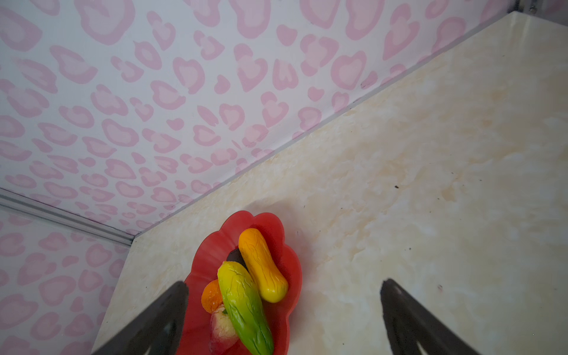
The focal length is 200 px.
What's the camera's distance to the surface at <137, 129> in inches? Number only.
18.1

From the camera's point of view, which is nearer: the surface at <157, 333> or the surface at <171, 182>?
surface at <157, 333>

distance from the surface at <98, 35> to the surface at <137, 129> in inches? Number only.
6.9

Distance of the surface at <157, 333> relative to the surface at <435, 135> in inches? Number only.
15.0

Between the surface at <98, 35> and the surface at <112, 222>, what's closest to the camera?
surface at <98, 35>

